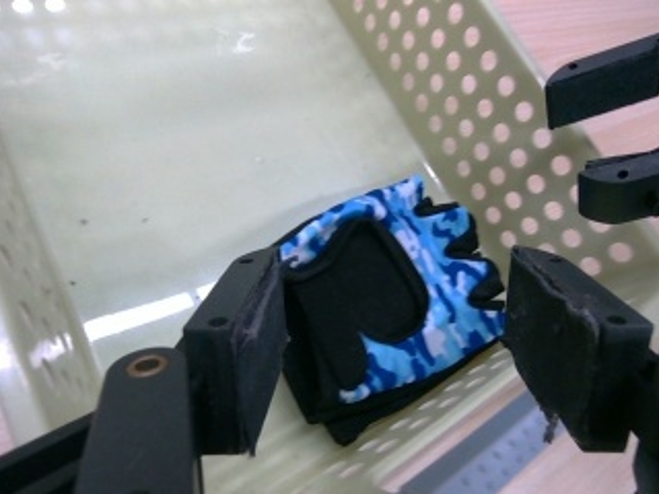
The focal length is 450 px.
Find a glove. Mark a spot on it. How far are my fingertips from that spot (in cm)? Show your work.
Where the fingertips would meet: at (400, 276), depth ≈ 11.4 cm
Glove: at (390, 283), depth ≈ 19.2 cm
Forward = object depth − fingertip depth = 19.2 − 11.4 = 7.8 cm
Right of the fingertips ≈ 0.2 cm
Down from the fingertips ≈ 0.8 cm
Straight-line distance = √(forward² + right² + down²) = √(7.8² + 0.2² + 0.8²) = 7.8 cm
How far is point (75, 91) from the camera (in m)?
0.199
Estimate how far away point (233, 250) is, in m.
0.199
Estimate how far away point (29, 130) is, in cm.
18.5
